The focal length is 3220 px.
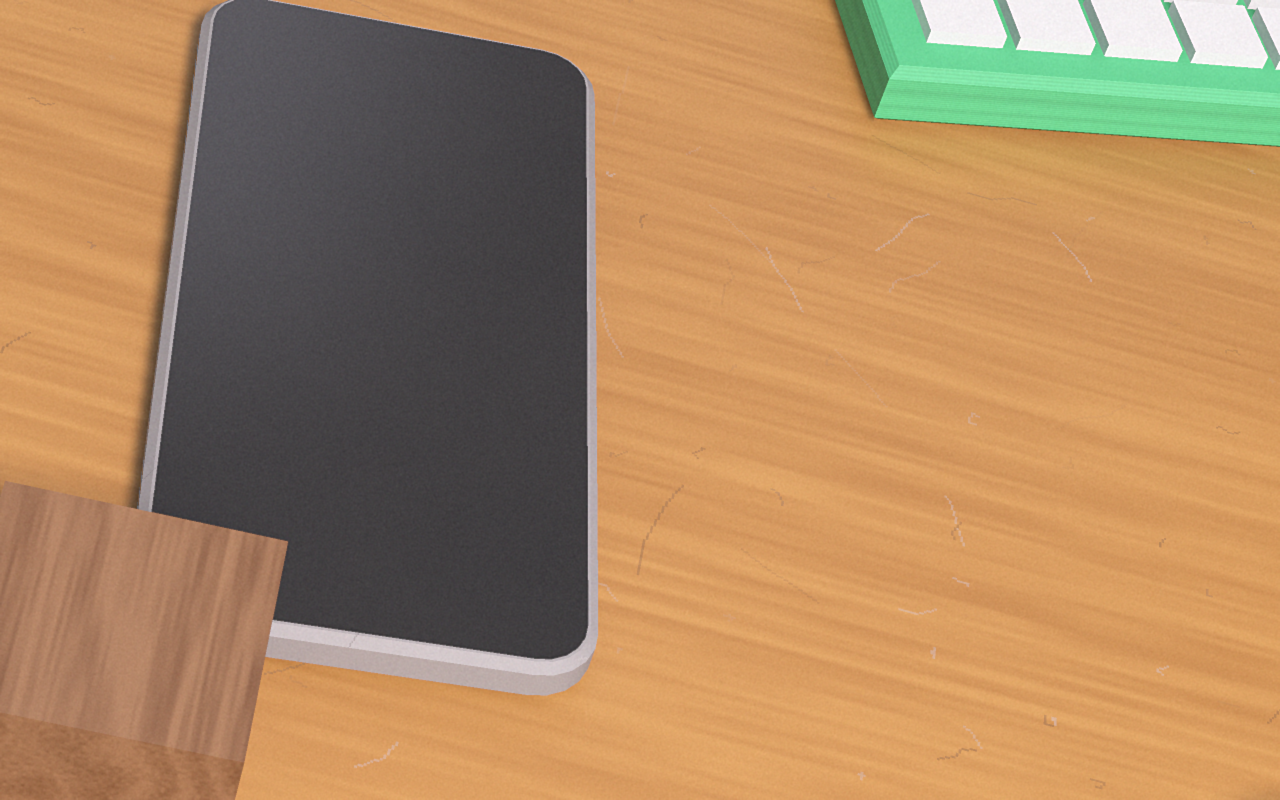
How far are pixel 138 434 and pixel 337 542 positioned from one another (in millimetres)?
42

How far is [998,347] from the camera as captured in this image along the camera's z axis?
0.592 metres

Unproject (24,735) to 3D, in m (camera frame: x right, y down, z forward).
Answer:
(-0.083, 0.045, 0.431)

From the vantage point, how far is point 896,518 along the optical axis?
0.554 m

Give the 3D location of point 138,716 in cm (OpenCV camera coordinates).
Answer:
(-6.8, 4.3, 43.3)

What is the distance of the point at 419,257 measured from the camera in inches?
21.98

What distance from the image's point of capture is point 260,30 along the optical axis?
1.937ft

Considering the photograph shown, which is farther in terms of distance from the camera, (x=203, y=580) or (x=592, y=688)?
(x=592, y=688)

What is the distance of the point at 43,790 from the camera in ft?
1.441

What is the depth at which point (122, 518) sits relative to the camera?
0.457 m

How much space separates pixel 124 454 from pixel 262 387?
0.99 inches

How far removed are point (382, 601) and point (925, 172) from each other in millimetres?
171

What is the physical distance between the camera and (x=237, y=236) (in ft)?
1.807

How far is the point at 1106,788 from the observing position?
0.522 meters

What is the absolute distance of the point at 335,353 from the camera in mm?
537

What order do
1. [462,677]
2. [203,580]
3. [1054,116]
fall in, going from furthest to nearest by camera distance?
[1054,116] > [462,677] > [203,580]

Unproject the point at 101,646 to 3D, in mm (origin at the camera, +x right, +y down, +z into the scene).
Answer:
(-74, 34, 440)

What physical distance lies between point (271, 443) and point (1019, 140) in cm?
18.8

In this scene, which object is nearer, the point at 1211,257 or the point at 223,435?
the point at 223,435

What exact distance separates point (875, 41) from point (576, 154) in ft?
0.245

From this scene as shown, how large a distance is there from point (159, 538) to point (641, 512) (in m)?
0.109

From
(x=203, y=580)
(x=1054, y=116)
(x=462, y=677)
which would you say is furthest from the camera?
(x=1054, y=116)
